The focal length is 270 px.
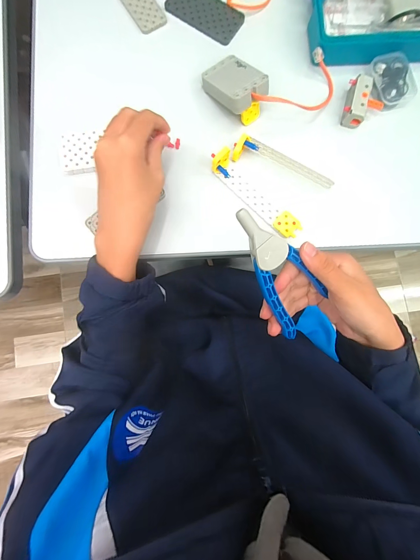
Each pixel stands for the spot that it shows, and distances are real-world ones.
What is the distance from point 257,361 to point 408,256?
93.1cm

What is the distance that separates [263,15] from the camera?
0.357 m

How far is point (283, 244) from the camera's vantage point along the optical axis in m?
0.236

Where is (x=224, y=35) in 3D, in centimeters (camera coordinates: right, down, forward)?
(1.9, -32.0, 35.1)

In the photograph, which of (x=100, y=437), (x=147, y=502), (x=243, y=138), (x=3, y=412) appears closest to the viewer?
(x=147, y=502)

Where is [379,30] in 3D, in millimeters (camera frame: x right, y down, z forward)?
(207, -304, 326)

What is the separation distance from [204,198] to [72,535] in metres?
0.325

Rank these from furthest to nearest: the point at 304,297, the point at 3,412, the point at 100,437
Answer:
the point at 3,412
the point at 304,297
the point at 100,437

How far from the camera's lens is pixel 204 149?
0.343 meters

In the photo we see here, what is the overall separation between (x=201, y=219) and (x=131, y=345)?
175 millimetres

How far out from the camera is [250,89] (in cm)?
30.2

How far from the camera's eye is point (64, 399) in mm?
332

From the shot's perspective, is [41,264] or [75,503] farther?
[41,264]

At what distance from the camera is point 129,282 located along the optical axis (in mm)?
278

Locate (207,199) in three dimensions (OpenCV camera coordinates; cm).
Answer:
(-0.3, -10.1, 33.5)

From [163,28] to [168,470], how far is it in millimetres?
497

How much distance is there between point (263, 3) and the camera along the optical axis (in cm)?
35.8

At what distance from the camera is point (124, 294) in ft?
0.910

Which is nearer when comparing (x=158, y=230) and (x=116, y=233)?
(x=116, y=233)

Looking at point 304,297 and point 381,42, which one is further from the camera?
point 381,42

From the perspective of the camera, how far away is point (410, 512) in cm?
14.1

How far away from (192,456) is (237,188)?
0.936 feet

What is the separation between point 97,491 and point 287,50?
0.529 metres
